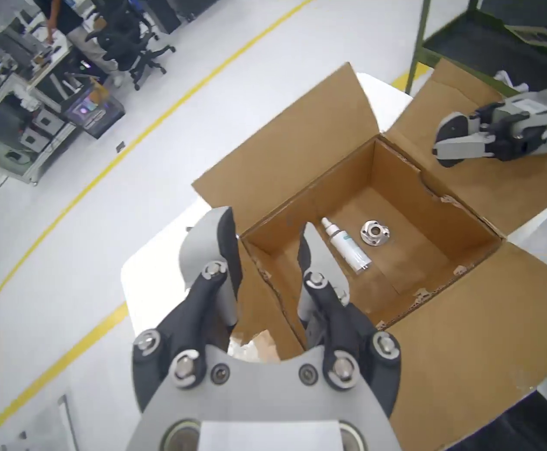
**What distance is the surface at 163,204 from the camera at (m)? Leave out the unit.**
1.58

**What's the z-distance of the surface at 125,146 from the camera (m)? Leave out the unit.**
2.02

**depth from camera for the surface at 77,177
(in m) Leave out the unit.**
2.13

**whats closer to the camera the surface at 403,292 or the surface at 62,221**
surface at 403,292

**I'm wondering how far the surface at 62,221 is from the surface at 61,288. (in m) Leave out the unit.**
0.76

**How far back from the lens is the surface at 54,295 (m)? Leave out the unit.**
1.61

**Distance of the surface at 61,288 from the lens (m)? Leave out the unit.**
1.62

